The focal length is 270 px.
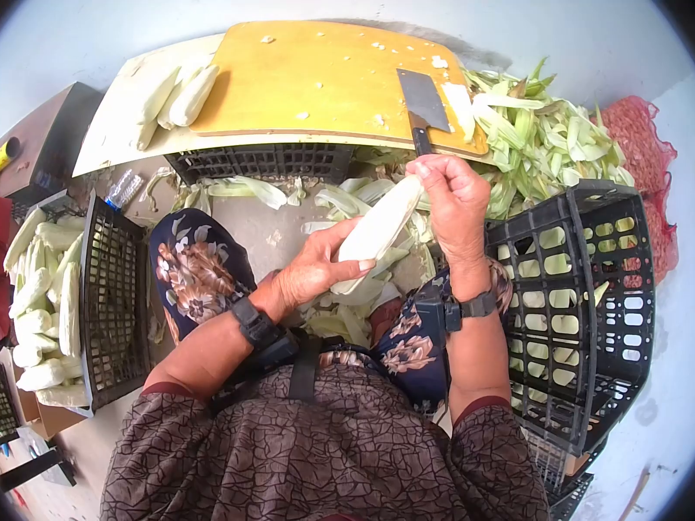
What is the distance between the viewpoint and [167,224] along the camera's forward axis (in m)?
0.26

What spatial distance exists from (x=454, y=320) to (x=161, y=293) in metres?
0.34

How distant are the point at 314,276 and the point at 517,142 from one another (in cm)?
48.0

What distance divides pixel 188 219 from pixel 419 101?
1.535ft

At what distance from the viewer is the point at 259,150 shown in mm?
557

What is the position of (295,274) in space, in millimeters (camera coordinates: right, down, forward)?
(-57, 16, 288)

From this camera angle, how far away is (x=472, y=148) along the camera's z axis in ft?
1.52

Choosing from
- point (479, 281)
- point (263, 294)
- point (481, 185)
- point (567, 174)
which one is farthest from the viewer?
point (567, 174)

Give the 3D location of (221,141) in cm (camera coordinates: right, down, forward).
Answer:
(-22.0, -21.0, 39.7)

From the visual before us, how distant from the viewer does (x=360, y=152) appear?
0.73 m

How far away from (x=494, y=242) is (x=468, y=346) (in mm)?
273

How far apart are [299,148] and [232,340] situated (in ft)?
1.52

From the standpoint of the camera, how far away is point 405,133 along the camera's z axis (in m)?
0.44

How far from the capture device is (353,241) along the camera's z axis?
316 millimetres

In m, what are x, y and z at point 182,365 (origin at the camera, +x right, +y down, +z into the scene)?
(-0.179, 0.115, 0.235)

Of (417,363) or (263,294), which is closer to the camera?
(263,294)

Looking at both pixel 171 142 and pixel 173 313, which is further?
pixel 171 142

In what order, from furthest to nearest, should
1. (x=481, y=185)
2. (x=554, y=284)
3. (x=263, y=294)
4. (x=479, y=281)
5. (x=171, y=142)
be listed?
(x=171, y=142) > (x=554, y=284) > (x=263, y=294) > (x=479, y=281) > (x=481, y=185)

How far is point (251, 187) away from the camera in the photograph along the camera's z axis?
0.68 metres

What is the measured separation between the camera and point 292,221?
0.70 meters

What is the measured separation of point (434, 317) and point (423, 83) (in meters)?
0.50

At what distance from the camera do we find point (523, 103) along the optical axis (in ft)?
1.35
